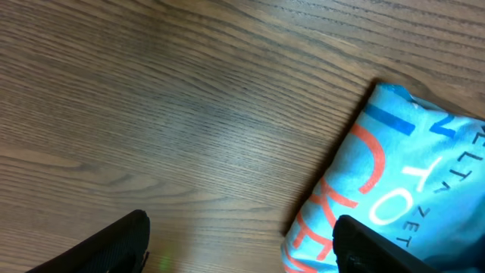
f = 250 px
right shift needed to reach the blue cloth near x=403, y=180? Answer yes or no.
Yes
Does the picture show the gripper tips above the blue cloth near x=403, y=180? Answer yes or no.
No.
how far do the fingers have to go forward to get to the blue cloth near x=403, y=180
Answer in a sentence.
Ignoring sideways offset, the blue cloth near x=403, y=180 is ahead of the fingertips along the approach axis by 8.1cm.
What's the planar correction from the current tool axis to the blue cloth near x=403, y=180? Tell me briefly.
You'd move 12.2cm to the right and 3.9cm down.
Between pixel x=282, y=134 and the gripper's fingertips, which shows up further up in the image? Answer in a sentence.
Pixel x=282, y=134 is further up in the image.
